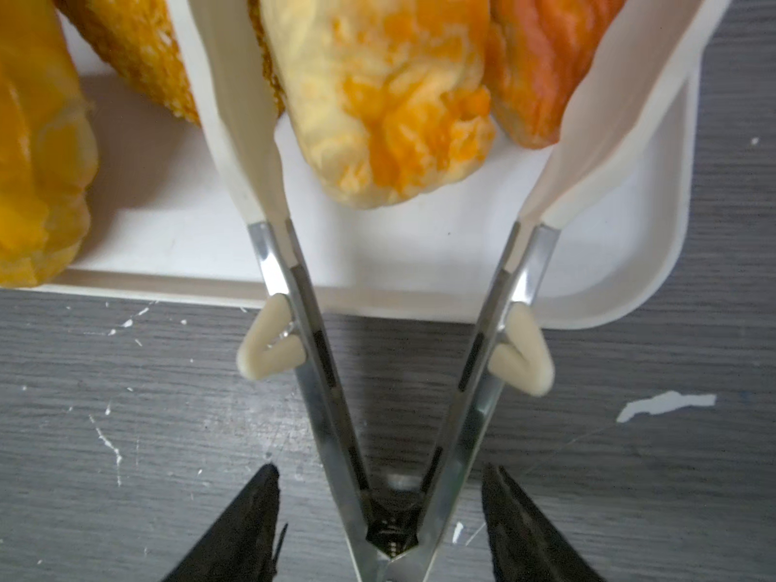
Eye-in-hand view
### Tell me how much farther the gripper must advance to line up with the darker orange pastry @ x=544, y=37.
approx. 0.048 m

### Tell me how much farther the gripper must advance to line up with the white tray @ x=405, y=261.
approx. 0.057 m

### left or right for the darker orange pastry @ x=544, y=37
right

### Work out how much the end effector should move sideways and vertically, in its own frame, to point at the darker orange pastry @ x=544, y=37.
0.046 m to the right, then 0.106 m up

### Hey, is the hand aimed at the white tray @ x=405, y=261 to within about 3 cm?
no

